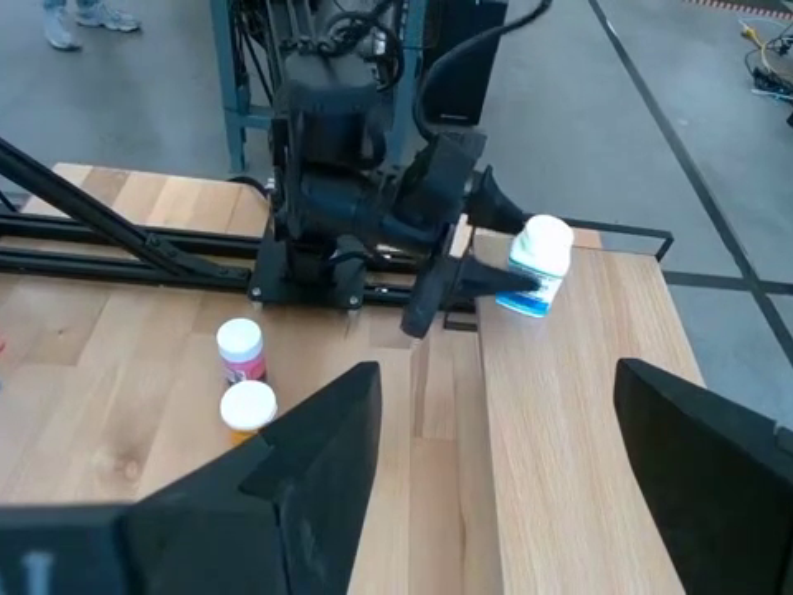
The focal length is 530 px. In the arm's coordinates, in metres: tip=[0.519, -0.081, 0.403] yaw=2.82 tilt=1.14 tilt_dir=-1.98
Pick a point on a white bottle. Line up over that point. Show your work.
White bottle: pixel (542, 245)
Going straight down, the gripper lands: below the picture
Offset right in the picture ~ 0.093 m
Offset up in the picture ~ 0.261 m
Picture right, in the arm's axes = (cos(yaw), sin(yaw)) = (cos(2.82), sin(2.82)) = (-0.949, 0.316)
Picture up, in the arm's axes = (-sin(yaw), cos(yaw)) = (-0.316, -0.949)
Move = offset right * picture right + offset up * picture up = 0.093 * (-0.949, 0.316) + 0.261 * (-0.316, -0.949) = (-0.171, -0.218) m
New position = tip + move = (0.519, -0.081) + (-0.171, -0.218) = (0.348, -0.299) m
Length of the move = sqrt((-0.171)**2 + (-0.218)**2) = 0.277 m
Lined up to begin with (within 0.02 m)? 0.277 >= 0.02, so no
